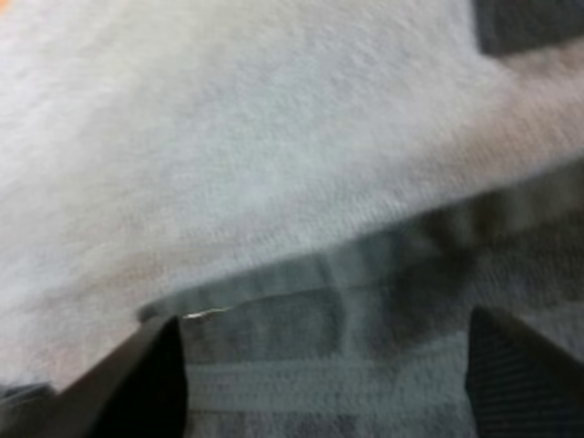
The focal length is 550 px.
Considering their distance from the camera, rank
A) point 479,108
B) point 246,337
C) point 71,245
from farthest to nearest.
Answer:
1. point 71,245
2. point 246,337
3. point 479,108

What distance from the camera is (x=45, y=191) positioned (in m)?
0.385

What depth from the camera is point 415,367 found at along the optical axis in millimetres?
202

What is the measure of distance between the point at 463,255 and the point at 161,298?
171 millimetres

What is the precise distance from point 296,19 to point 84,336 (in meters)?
0.234

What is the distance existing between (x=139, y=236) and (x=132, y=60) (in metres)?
0.098

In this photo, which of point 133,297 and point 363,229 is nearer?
point 363,229

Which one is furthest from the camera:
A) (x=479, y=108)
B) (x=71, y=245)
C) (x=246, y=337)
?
(x=71, y=245)

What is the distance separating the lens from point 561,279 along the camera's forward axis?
175mm

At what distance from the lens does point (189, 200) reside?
28.6cm

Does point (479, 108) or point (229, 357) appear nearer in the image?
point (479, 108)

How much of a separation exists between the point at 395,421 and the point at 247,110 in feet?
0.471

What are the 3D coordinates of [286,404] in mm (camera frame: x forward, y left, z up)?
(242, 5, -77)

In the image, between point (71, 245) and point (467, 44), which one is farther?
point (71, 245)

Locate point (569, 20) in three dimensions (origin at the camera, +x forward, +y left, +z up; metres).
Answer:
(0.166, -0.080, 0.062)

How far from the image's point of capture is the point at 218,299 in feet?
0.897

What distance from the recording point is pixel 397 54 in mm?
199

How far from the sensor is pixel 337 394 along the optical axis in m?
0.225

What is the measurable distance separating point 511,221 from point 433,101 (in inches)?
1.88

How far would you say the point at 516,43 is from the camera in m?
0.176

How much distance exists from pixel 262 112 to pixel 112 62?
13.6 cm

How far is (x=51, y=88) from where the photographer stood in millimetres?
375

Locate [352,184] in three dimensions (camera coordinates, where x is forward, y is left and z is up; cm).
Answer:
(21.2, -2.1, 1.7)
